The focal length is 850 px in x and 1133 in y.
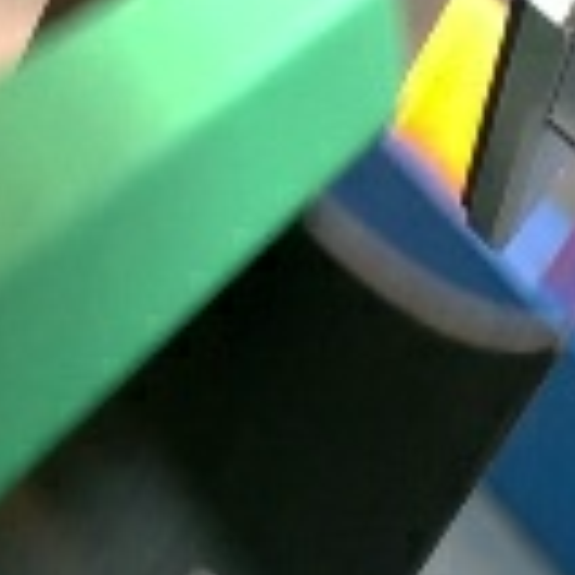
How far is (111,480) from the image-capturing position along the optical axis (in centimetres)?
16.2

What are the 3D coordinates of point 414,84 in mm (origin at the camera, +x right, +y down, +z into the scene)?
(49, -60, 326)

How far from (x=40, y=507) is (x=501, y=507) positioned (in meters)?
0.192

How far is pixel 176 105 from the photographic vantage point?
0.384 ft

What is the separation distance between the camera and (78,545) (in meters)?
0.146

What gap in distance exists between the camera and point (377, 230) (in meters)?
0.307

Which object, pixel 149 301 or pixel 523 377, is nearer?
pixel 149 301

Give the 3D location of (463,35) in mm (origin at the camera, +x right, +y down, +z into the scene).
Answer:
(68, -73, 320)

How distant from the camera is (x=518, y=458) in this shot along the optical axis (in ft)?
0.966

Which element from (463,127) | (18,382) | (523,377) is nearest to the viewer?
(18,382)

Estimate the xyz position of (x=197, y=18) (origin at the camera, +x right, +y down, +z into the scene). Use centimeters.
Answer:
(-1.4, -3.1, 12.6)

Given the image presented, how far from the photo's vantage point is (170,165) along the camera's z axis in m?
0.115

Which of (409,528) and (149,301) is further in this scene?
(409,528)

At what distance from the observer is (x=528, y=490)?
0.964 feet

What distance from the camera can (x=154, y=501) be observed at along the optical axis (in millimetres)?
167

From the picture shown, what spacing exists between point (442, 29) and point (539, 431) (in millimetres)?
116

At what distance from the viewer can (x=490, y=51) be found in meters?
0.324

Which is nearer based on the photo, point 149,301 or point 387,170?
point 149,301

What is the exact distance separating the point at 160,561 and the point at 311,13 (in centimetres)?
7.8

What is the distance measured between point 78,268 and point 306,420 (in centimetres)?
6.6

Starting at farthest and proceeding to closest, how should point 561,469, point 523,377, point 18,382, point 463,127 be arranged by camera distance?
point 463,127, point 561,469, point 523,377, point 18,382

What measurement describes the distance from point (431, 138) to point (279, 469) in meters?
0.192
